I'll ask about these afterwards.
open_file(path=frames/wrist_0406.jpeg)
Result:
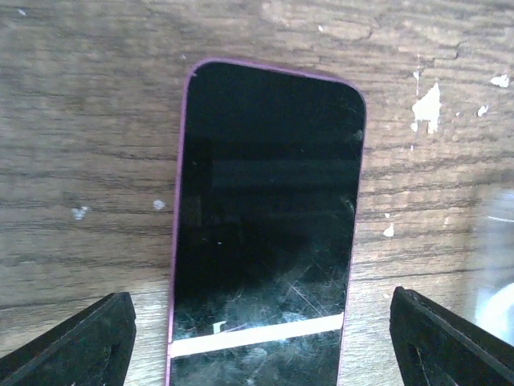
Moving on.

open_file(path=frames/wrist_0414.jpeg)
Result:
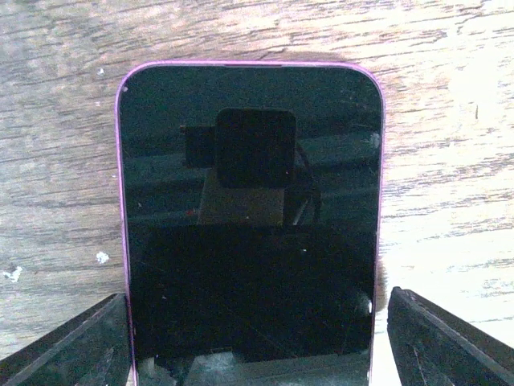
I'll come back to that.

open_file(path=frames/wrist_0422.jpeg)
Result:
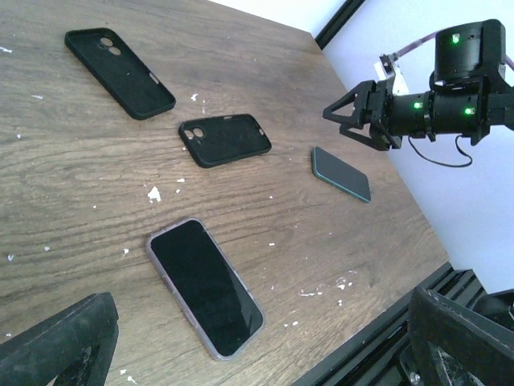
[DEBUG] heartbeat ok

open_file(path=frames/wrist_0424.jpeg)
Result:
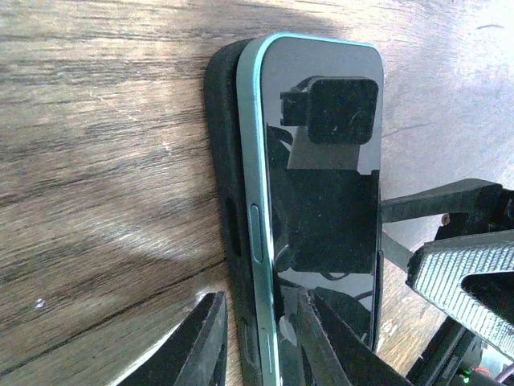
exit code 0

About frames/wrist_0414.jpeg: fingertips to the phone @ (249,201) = 3.5 centimetres
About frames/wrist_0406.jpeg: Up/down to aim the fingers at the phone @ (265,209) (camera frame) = Up
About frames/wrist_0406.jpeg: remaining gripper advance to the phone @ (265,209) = 3.3 centimetres
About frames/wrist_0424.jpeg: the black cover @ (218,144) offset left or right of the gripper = Left: 1.3 centimetres
